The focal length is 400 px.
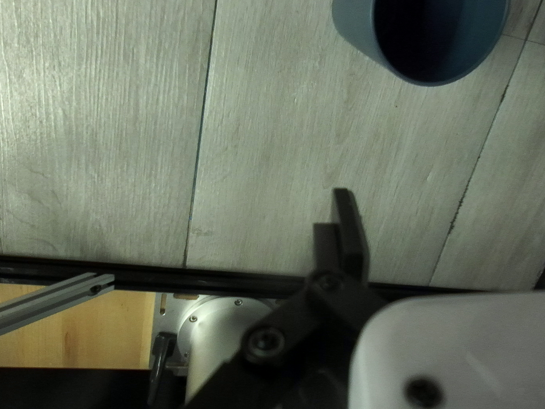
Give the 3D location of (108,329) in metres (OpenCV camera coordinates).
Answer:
(-0.190, 0.146, 0.492)

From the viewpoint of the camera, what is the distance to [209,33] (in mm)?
364

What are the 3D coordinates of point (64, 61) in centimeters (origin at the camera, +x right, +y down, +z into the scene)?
(-17.8, -12.3, 36.2)

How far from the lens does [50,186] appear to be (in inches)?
16.09

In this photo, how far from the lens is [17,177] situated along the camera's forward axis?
0.402 m

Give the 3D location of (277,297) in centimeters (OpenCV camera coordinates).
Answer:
(0.7, 11.1, 48.8)

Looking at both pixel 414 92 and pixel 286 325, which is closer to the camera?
pixel 286 325

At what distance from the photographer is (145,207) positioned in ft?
1.408

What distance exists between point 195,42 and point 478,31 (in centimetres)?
23.2

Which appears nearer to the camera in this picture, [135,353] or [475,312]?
[475,312]

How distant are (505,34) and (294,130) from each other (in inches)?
9.14

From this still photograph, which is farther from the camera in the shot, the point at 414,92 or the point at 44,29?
the point at 414,92

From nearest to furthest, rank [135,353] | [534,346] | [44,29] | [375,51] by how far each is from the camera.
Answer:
1. [534,346]
2. [375,51]
3. [44,29]
4. [135,353]

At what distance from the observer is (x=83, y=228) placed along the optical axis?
1.413 feet

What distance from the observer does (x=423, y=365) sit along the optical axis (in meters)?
0.069

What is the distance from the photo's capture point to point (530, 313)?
0.075 metres

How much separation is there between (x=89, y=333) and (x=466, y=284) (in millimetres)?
474

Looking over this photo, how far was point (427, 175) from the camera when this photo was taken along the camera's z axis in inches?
17.68

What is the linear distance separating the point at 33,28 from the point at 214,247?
0.258 metres

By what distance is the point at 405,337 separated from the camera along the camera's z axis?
2.91 inches

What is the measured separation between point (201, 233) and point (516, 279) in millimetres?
425

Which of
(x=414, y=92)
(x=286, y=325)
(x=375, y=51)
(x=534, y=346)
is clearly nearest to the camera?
(x=534, y=346)

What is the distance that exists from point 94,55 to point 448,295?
489 mm
